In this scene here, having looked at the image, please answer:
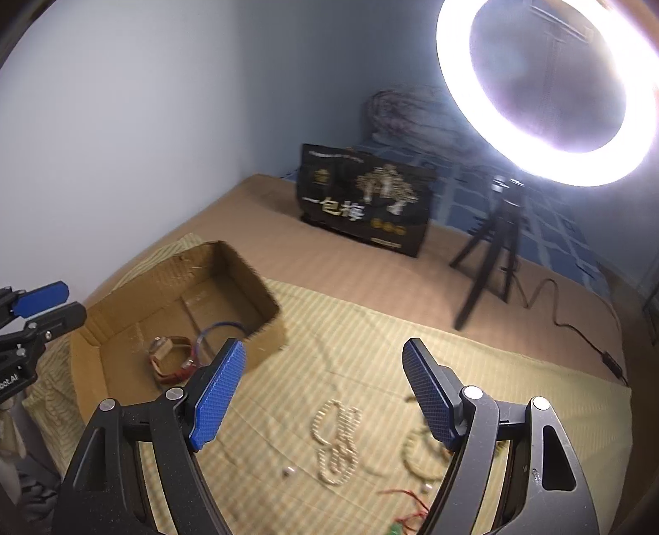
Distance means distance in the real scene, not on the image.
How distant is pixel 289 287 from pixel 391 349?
0.159m

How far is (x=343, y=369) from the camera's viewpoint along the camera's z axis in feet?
0.852

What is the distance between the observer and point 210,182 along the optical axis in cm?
50.7

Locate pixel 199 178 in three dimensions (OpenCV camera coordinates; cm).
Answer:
(-27.9, -19.4, 48.0)

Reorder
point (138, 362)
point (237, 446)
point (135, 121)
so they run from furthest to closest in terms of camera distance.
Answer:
point (135, 121) > point (138, 362) > point (237, 446)

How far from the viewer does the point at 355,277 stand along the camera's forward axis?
1.215 feet

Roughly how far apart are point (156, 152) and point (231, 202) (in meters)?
0.209

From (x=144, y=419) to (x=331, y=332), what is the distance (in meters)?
0.251

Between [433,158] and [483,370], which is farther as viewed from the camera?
[433,158]

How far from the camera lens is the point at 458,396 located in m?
0.067

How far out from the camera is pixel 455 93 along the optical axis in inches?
8.33

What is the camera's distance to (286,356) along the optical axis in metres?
0.270

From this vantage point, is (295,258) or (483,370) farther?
(295,258)

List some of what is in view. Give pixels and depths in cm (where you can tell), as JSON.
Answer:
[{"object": "cream bead necklace", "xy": [338, 442]}, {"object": "tiny bead", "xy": [288, 471], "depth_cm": 17.4}]

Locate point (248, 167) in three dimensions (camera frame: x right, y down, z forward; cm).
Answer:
(-20.3, -25.3, 58.8)

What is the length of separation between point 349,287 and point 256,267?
0.477 ft

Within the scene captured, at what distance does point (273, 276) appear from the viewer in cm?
36.7

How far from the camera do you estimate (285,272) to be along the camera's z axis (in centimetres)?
37.5
